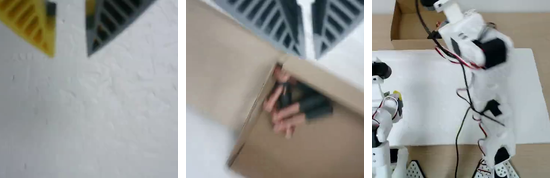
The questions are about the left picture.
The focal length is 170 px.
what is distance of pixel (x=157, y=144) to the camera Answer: 23.2 centimeters
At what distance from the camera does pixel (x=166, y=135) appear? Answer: 23.5 centimeters
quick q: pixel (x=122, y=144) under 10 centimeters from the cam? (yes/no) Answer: no
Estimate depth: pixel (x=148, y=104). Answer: 24.6 centimeters
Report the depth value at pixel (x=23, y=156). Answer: 22.6 centimeters
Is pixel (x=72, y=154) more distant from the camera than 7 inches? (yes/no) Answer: yes
